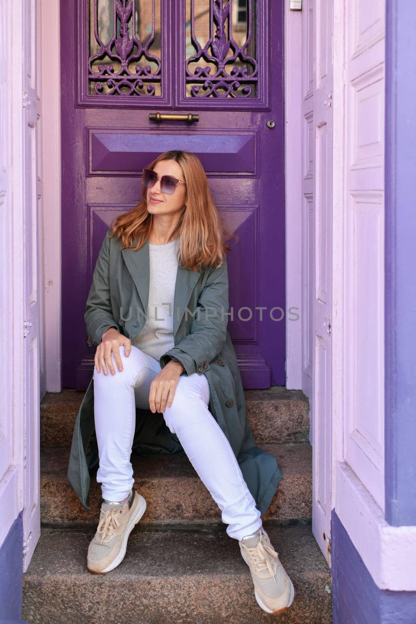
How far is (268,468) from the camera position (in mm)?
2756

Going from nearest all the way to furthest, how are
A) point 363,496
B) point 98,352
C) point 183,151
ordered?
point 363,496
point 98,352
point 183,151

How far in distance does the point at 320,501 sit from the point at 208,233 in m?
1.10

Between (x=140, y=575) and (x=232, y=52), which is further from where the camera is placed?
(x=232, y=52)

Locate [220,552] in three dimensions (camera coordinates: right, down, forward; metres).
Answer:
(0.05, 0.86, 2.55)

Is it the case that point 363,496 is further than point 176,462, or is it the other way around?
point 176,462

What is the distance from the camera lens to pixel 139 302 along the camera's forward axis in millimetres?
2734

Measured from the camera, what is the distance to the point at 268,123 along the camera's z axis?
3236mm

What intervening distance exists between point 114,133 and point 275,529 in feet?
5.95

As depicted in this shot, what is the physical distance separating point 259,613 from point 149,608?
0.37m

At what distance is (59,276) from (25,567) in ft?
4.29

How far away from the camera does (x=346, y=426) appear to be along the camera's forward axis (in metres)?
2.33

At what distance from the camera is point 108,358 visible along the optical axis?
8.09 feet

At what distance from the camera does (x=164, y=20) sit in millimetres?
3168

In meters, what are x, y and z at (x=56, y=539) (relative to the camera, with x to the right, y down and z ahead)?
(-0.56, 0.84, 2.64)

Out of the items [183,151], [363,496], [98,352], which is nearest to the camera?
[363,496]

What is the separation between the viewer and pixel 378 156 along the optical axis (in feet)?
6.42

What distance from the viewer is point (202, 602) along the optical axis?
2389mm

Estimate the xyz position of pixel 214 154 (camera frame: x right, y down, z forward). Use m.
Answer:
(0.03, -0.71, 3.21)

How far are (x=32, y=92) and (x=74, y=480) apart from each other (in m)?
1.37

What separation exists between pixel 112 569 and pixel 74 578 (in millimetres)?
128

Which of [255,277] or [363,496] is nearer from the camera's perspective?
[363,496]

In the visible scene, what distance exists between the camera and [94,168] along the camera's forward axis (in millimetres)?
3191
